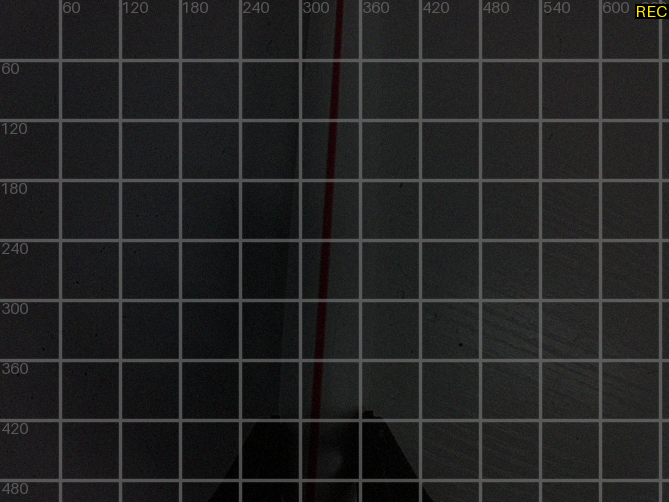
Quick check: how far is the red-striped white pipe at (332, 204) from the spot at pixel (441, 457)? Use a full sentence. The red-striped white pipe at (332, 204) and the spot at pixel (441, 457) sit about 86 millimeters from each other.
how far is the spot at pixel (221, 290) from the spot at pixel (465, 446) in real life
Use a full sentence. The straight-line distance between the spot at pixel (465, 446) and the spot at pixel (221, 290) is 95 millimeters.
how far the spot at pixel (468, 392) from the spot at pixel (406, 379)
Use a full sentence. A straight line from the spot at pixel (468, 392) to the spot at pixel (406, 379) would be 20 millimeters long.
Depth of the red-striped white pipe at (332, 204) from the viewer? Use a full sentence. The z-distance from the camera to the red-striped white pipe at (332, 204) is 107 millimeters.
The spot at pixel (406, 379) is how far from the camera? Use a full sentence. The spot at pixel (406, 379) lies at roughly 109 millimeters from the camera.
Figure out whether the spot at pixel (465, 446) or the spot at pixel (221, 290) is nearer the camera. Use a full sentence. Comparing how far the spot at pixel (221, 290) and the spot at pixel (465, 446) are from the camera, the nearer is the spot at pixel (465, 446).
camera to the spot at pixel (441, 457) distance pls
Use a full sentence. From where the picture was taken, the spot at pixel (441, 457) is about 103 millimeters away.
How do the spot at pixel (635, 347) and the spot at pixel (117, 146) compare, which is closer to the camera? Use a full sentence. Depth-wise, of the spot at pixel (635, 347) and the spot at pixel (117, 146), the nearer is the spot at pixel (635, 347).
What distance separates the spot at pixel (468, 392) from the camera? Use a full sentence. Seen from the camera, the spot at pixel (468, 392) lies at a depth of 105 millimeters.
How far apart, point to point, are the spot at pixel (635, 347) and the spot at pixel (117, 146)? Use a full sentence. As the crow flies, the spot at pixel (635, 347) to the spot at pixel (117, 146) is 216 millimeters.
